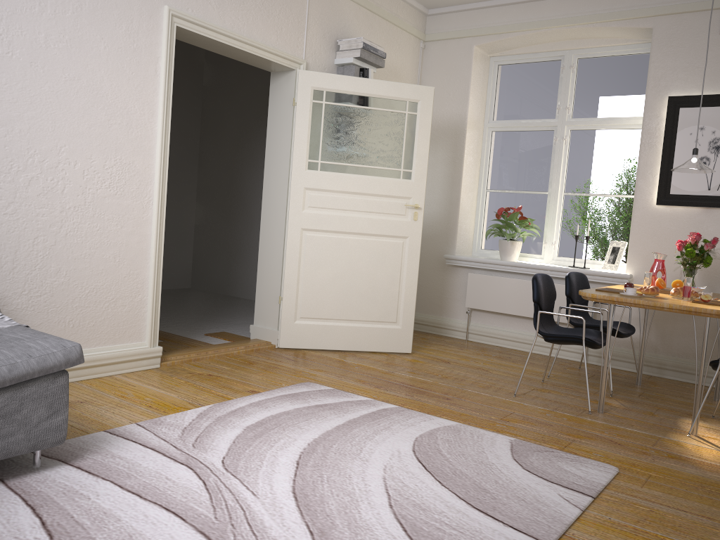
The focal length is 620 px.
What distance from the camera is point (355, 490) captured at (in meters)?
2.42

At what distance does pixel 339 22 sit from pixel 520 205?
7.39 feet

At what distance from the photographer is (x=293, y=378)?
4.06 metres

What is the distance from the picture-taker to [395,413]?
345 centimetres

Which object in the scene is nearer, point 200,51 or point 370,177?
point 370,177

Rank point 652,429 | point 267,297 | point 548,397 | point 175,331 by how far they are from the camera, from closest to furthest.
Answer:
1. point 652,429
2. point 548,397
3. point 267,297
4. point 175,331

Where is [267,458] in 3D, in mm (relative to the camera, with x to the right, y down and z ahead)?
(-503, 804, 2673)

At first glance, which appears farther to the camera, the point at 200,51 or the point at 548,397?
the point at 200,51

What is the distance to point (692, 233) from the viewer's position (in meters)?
4.46

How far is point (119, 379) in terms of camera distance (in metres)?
3.72

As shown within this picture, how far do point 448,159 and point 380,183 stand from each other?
1.41 meters

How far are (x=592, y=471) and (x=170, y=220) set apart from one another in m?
6.53

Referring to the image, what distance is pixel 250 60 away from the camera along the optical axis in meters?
4.64

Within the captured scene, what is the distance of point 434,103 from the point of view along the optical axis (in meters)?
6.21

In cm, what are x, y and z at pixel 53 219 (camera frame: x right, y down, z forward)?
(-181, -28, 341)

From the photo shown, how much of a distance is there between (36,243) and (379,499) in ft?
7.64

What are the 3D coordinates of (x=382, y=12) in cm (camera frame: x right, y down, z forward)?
(-2, -232, 560)

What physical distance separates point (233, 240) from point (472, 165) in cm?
333

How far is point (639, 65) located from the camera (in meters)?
5.51

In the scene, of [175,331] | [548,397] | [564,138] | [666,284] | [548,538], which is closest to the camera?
[548,538]

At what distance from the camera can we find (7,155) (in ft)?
10.4

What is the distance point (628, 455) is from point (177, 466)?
7.05ft

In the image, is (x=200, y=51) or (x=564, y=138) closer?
(x=564, y=138)
